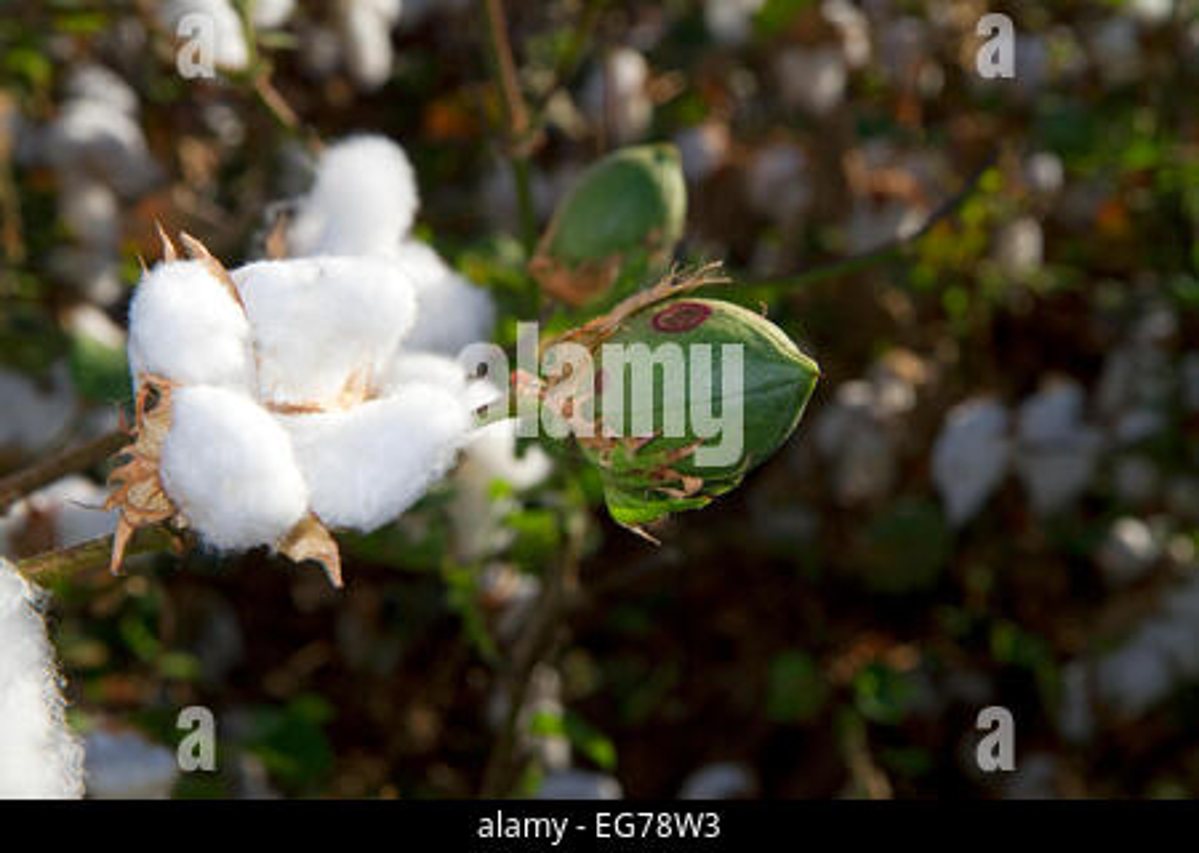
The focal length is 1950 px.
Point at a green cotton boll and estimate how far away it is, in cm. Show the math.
Position in the image: (691, 403)
Opposite edges: (606, 483), (776, 326)
Span in pixels = √((776 − 606)² + (483 − 326)²) = 231 px
Real span ≈ 3.9 cm
Depth = focal length × real span / span in pixels = 1950 × 3.9 / 231 = 32.9 cm
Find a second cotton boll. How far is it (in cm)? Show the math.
Position in the image: (382, 233)
Opposite edges: (321, 158), (475, 342)
Span in pixels = √((475 − 321)² + (342 − 158)²) = 240 px
Real span ≈ 5.0 cm
Depth = focal length × real span / span in pixels = 1950 × 5.0 / 240 = 40.6 cm
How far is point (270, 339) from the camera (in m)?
0.33
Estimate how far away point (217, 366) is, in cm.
31.5
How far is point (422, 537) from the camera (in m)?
0.47
